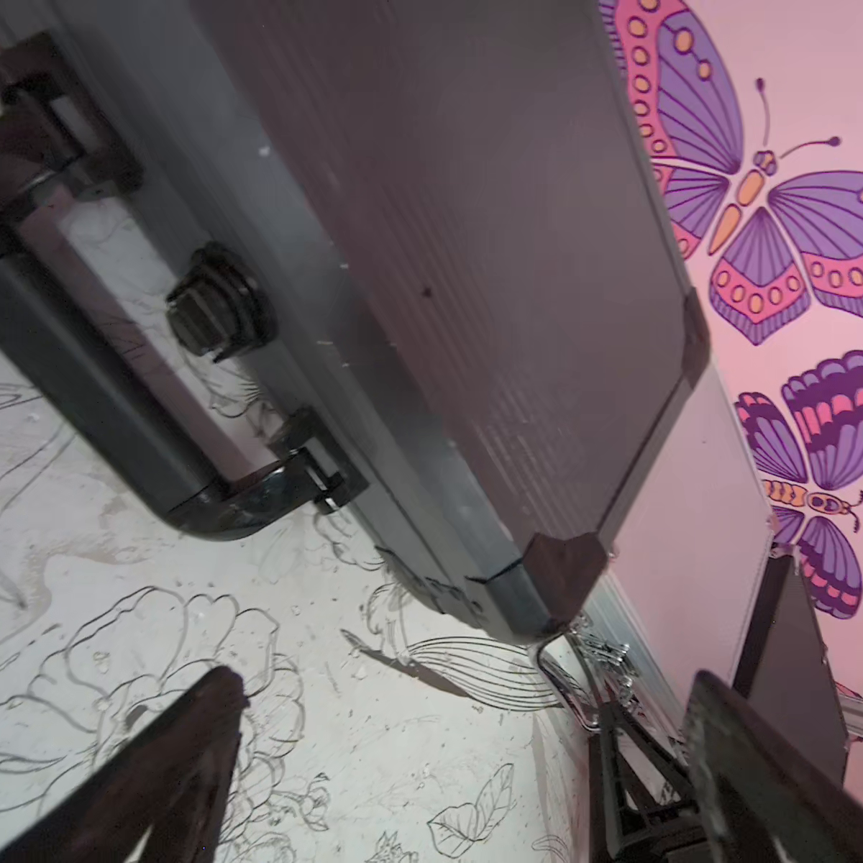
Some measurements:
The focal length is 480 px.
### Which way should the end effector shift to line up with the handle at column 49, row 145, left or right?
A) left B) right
A

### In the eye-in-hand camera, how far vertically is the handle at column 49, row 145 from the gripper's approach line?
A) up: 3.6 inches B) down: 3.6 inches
A

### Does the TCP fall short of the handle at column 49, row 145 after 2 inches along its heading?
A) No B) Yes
B

